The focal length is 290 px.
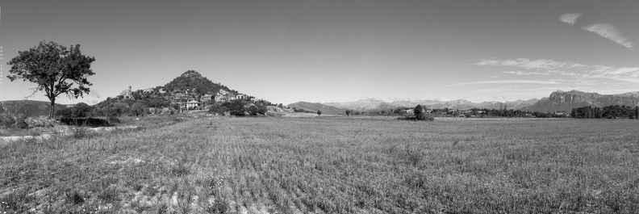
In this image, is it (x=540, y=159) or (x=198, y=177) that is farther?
(x=540, y=159)

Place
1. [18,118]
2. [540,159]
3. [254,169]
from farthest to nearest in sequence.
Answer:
[18,118] → [540,159] → [254,169]

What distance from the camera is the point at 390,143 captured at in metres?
23.3

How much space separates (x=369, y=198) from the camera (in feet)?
26.2

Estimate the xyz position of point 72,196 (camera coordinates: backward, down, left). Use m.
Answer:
(-7.16, 2.20, 6.08)

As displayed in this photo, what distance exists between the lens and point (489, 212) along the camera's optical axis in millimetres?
6660

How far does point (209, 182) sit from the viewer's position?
926 centimetres

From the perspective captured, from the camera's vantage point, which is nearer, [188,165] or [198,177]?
[198,177]

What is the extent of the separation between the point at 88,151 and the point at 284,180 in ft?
41.6

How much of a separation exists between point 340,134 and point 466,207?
26353 mm

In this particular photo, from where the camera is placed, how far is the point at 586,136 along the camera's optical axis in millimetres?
30938

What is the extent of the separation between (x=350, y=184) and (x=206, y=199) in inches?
175

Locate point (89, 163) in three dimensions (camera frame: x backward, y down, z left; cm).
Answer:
(-1227, 238, 967)

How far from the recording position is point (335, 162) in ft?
45.4

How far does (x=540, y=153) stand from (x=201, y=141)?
2296 centimetres

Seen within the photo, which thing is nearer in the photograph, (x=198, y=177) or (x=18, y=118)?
(x=198, y=177)

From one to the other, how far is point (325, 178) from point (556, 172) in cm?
903

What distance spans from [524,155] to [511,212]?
11825 mm

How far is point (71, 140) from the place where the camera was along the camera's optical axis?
2044cm

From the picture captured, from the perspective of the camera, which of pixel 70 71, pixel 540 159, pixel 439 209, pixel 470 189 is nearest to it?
pixel 439 209

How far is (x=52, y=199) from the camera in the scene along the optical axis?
23.5 feet

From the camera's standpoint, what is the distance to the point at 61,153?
14.2m

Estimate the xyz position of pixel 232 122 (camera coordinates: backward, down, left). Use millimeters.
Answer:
(-71312, 3755, 21243)
